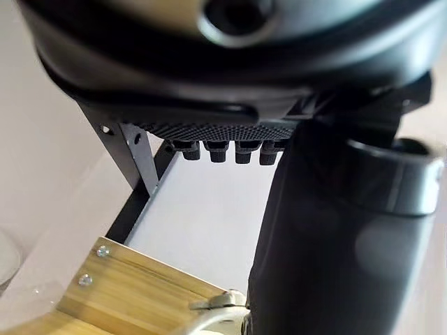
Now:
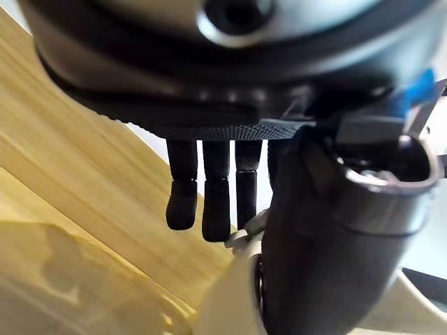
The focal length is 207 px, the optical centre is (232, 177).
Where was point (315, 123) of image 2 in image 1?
on the gripper
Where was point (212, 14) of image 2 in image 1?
on the gripper
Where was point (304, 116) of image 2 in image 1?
on the gripper
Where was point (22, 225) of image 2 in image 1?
out of view
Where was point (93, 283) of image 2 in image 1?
out of view
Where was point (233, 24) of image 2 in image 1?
on the gripper
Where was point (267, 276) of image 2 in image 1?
on the gripper
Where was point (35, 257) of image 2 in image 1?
out of view
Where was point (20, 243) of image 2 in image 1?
out of view
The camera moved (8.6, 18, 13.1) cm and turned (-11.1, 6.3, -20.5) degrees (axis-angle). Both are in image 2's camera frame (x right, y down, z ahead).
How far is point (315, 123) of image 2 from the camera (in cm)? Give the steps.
Match in image 1: it moves with the camera, so can't triangulate
Estimated depth ≈ 5.3 cm
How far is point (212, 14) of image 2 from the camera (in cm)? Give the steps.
Match in image 1: it moves with the camera, so can't triangulate
Estimated depth ≈ 3.8 cm
